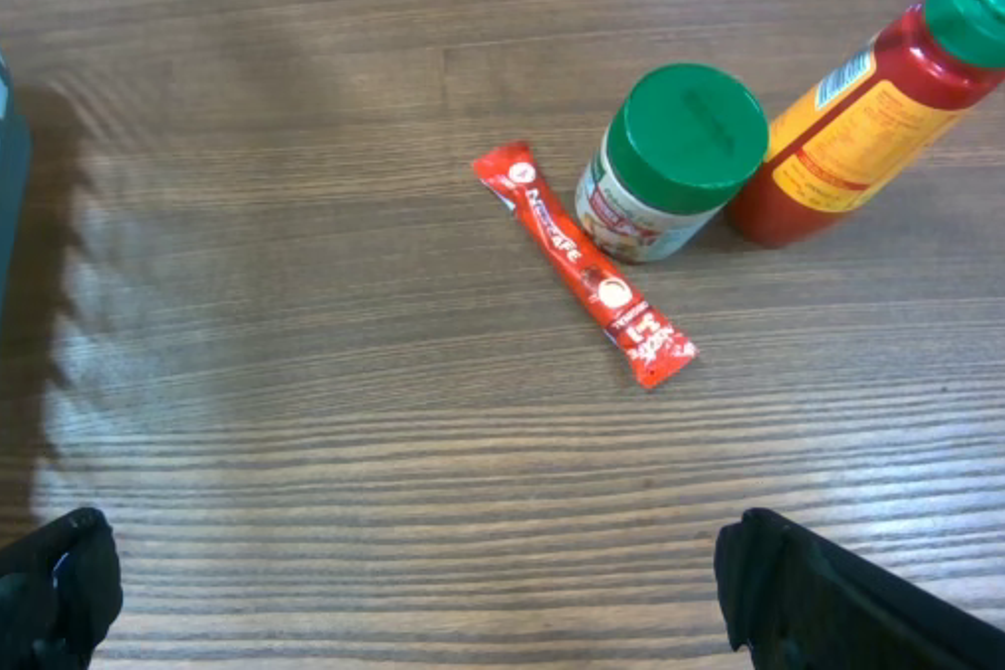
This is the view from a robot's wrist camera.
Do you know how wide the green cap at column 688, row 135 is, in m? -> Around 0.063m.
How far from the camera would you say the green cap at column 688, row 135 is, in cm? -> Around 28.1cm.
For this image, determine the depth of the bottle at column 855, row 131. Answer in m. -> Around 0.278m.
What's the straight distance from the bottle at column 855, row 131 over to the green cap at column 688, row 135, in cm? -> Around 7.2cm.
